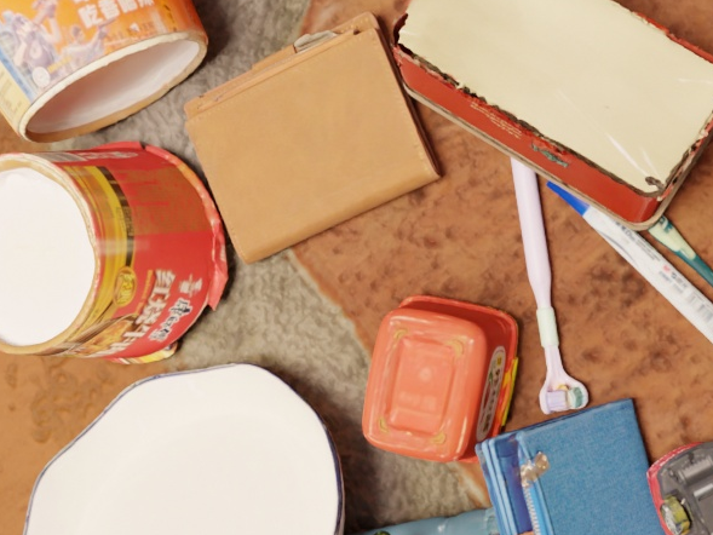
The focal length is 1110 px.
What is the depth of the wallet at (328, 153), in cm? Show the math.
Opposite edges: (206, 180), (408, 98)
Real size ≈ 12.8 cm
Size in the image = √((408 − 206)² + (180 − 98)²) = 218 px
Distance = focal length × real size / size in the image = 1110 × 12.8 / 218 = 65.2 cm
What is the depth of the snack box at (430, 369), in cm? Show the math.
Opposite edges: (439, 297), (439, 462)
Real size ≈ 9.2 cm
Size in the image = 462 − 297 = 165 px
Distance = focal length × real size / size in the image = 1110 × 9.2 / 165 = 61.9 cm
